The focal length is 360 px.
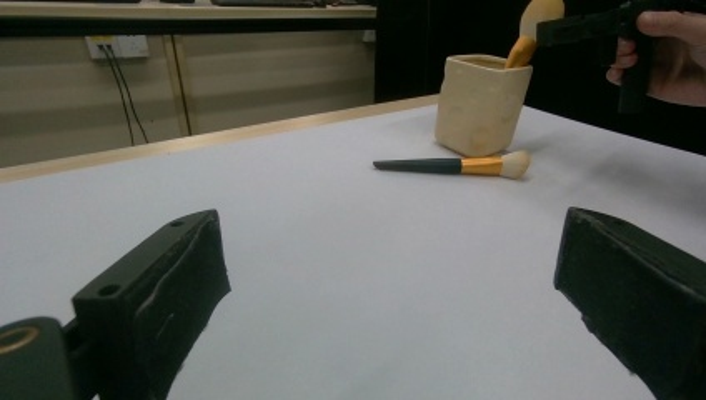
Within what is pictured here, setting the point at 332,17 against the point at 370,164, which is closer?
the point at 370,164

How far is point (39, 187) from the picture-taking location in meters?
0.337

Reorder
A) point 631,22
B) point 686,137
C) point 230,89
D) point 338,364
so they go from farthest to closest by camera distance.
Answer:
point 230,89, point 686,137, point 631,22, point 338,364

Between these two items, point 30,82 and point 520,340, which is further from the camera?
point 30,82

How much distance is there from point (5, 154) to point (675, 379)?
1.594 meters

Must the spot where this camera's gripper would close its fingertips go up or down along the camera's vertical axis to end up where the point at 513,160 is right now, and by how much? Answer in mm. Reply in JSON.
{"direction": "up", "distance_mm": 51}

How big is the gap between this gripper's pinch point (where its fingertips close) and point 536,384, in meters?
0.154

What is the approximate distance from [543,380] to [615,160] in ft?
1.279

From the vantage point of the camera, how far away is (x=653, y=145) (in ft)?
1.712

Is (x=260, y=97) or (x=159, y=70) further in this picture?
(x=260, y=97)

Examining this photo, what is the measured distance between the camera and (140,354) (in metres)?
0.061

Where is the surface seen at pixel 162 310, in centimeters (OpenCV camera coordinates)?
(-3.6, 2.1, 6.7)

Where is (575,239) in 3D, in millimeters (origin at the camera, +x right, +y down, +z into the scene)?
(54, 9, 87)

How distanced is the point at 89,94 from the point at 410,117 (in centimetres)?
118.6

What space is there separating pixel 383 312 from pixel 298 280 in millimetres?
63

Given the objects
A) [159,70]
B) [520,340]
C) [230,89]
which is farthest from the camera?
[230,89]

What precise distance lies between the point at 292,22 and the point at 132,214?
103.9cm

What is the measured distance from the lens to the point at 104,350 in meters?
0.060

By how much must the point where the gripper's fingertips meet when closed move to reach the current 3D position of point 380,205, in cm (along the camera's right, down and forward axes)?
(1.6, -0.3, 23.0)

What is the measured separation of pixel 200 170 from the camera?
38.4 cm

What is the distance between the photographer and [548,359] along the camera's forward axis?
21.1 centimetres

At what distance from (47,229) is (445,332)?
0.313 metres

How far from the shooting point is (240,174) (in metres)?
0.382

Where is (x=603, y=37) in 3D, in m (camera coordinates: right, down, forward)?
(0.247, -0.161, 0.354)

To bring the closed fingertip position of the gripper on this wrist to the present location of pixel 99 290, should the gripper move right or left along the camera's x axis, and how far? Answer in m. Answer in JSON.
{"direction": "left", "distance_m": 0.052}

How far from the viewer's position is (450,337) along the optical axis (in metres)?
0.219

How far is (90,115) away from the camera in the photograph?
48.47 inches
